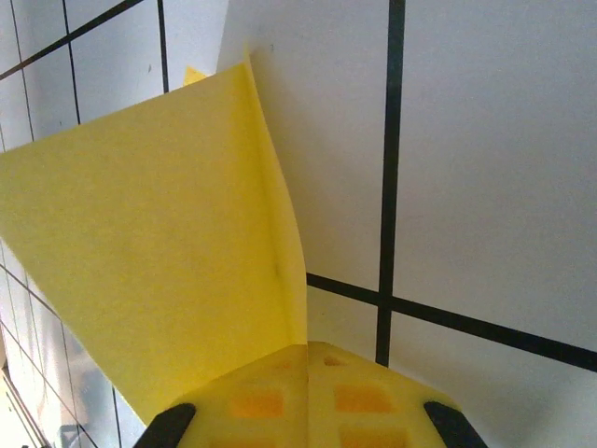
Prompt: please estimate depth for the spot at pixel column 518, row 427
1. 13.8 centimetres 2. 24.1 centimetres 3. 7.9 centimetres
Response: 3. 7.9 centimetres

Prompt: what's the real distance the spot at pixel column 264, row 392 to the spot at pixel column 201, row 279
1. 1.3 centimetres 2. 2.2 centimetres 3. 3.7 centimetres
Response: 3. 3.7 centimetres

Prompt: I want to know how far the spot at pixel column 486, row 31 is from the camera.
1. 7.0 centimetres 2. 2.8 centimetres 3. 4.4 centimetres 4. 1.7 centimetres
Response: 1. 7.0 centimetres

Prompt: If I'm looking through this camera, how far away is the spot at pixel column 515, row 83?
1. 11.7 centimetres 2. 6.9 centimetres 3. 4.0 centimetres 4. 20.0 centimetres
Response: 2. 6.9 centimetres

Prompt: Tell me the distance from the viewpoint to the spot at pixel column 201, row 279.
1. 9.7 centimetres 2. 47.2 centimetres 3. 16.4 centimetres 4. 27.8 centimetres
Response: 1. 9.7 centimetres

Prompt: Give the 3D distance separating the spot at pixel column 518, row 427 and the spot at pixel column 515, row 83.
1. 4.0 centimetres 2. 2.2 centimetres 3. 7.1 centimetres
Response: 3. 7.1 centimetres

